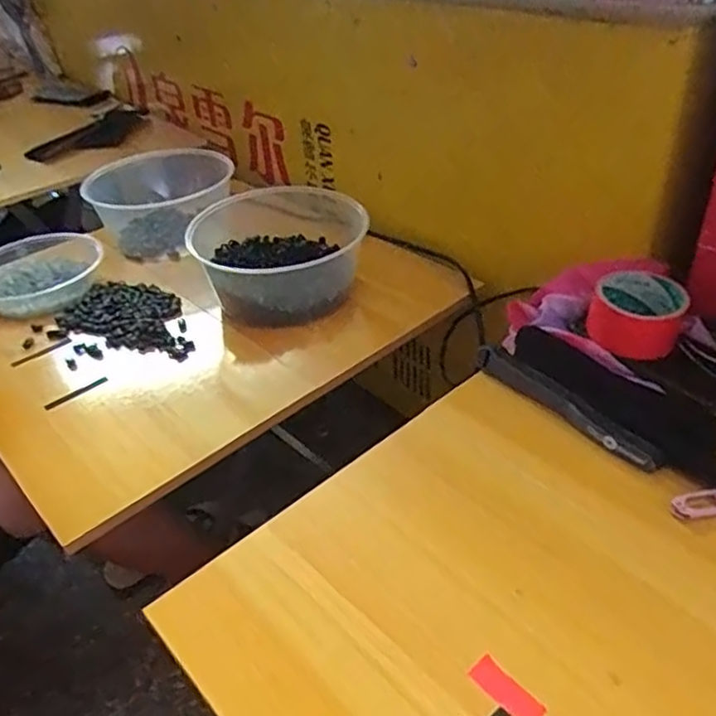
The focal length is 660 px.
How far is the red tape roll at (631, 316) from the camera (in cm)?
64.8
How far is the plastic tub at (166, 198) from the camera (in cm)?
108.5
